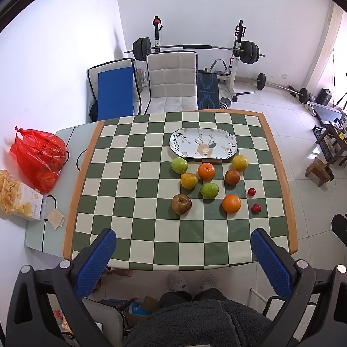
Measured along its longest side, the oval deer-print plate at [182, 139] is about 28.0 centimetres.
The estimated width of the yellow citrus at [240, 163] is 6.0 centimetres.
